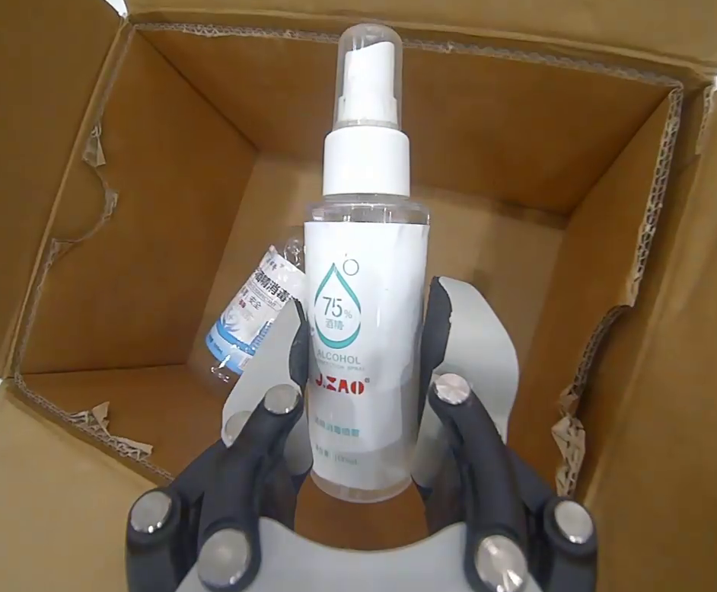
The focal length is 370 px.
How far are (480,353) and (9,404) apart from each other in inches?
9.69

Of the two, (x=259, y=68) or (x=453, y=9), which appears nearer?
(x=453, y=9)

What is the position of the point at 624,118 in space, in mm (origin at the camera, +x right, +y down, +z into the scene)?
(119, -80, 158)

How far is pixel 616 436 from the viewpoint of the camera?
120 millimetres

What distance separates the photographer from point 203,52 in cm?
22.9

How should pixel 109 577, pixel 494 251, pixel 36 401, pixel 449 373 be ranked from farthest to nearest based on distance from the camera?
1. pixel 494 251
2. pixel 36 401
3. pixel 109 577
4. pixel 449 373

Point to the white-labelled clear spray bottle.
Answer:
[366, 319]

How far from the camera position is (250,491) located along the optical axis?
65 mm

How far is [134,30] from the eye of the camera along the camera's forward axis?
22.2 cm

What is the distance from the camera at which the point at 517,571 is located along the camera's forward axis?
2.08 inches

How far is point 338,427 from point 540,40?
167 mm

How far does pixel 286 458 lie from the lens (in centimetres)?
7.8

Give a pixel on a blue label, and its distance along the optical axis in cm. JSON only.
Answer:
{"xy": [256, 303], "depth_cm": 27.1}

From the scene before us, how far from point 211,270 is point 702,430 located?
1.175ft

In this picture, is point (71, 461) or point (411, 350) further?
point (71, 461)

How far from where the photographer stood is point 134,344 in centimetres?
29.2

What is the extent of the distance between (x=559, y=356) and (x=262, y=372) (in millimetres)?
159

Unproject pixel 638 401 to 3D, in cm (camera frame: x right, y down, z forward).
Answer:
(9.5, 3.6, 11.6)

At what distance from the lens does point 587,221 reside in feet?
0.71
